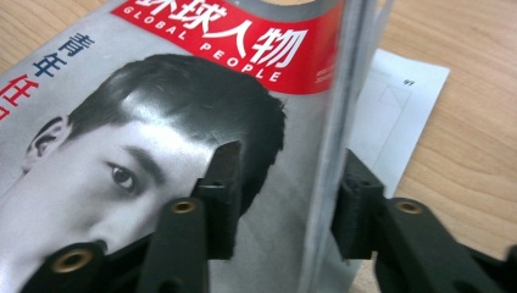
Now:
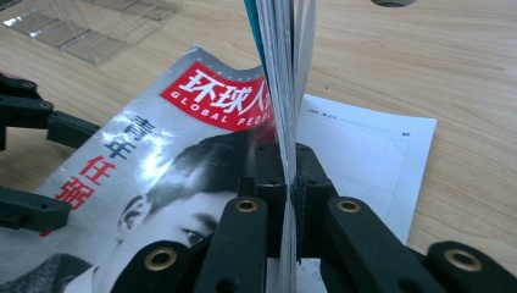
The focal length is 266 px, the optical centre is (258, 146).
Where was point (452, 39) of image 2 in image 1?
out of view
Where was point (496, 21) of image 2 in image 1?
out of view
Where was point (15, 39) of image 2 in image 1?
out of view
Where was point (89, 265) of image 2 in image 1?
out of view
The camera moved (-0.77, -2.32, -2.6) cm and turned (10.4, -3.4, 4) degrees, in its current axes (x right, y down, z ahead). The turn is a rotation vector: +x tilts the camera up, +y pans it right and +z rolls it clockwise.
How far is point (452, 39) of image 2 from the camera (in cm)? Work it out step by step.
In image 1: out of view, so can't triangulate
Depth by eye ≈ 23.9 cm
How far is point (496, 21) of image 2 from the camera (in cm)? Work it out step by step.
In image 1: out of view, so can't triangulate
Depth by eye ≈ 24.6 cm
